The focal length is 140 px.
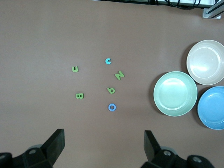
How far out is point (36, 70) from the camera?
57.5cm

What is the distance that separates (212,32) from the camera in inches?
23.94

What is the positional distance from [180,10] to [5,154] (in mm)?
732

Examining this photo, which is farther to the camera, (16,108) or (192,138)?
(192,138)

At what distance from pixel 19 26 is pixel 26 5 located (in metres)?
0.094

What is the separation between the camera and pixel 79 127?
596 millimetres

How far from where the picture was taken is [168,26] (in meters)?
0.596

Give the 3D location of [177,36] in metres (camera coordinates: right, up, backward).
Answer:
(0.284, 0.216, -0.600)

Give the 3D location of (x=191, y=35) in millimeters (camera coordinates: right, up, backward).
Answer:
(351, 223, -603)

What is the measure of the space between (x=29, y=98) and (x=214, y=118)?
2.731 feet

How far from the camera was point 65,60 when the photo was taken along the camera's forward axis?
58.0 centimetres

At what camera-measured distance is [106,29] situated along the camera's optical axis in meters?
0.583

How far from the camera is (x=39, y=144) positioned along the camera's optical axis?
1.933ft

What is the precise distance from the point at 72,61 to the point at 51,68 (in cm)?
9.5

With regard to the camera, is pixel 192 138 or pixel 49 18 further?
pixel 192 138

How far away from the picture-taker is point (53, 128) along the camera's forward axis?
59.0cm

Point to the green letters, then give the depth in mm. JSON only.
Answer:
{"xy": [119, 75], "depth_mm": 590}
